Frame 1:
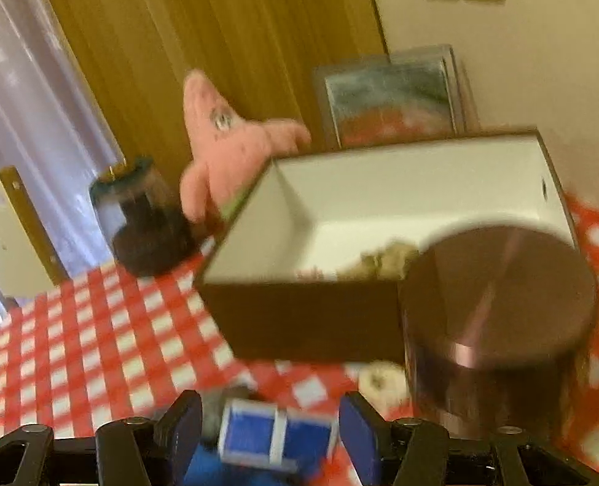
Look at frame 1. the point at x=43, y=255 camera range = 100.3 cm
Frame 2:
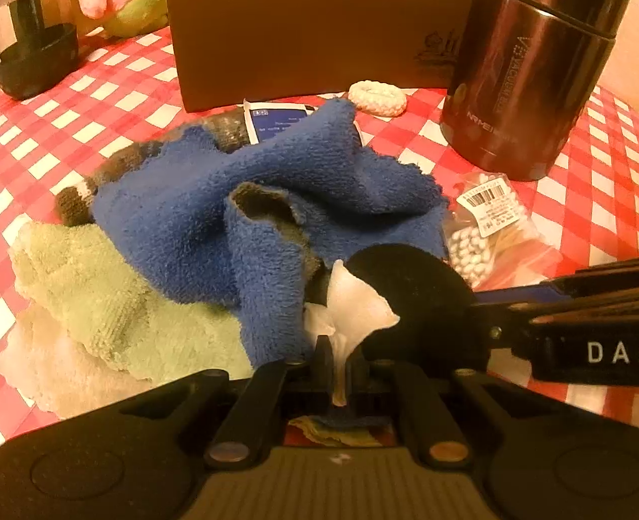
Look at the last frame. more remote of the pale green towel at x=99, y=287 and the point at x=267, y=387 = The pale green towel at x=99, y=287
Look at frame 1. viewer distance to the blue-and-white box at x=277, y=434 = 35.7 cm
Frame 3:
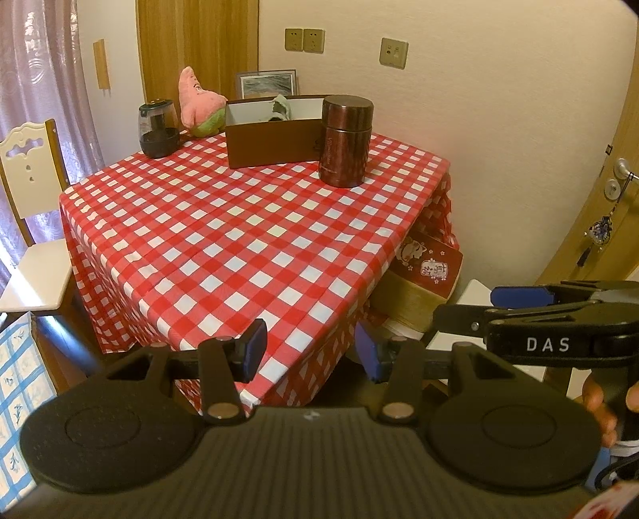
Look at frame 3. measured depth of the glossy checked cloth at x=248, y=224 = 55.4 cm
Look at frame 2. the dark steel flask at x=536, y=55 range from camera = 18.5 cm
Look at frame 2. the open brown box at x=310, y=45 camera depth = 27.3 cm
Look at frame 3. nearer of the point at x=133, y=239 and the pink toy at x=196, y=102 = The point at x=133, y=239
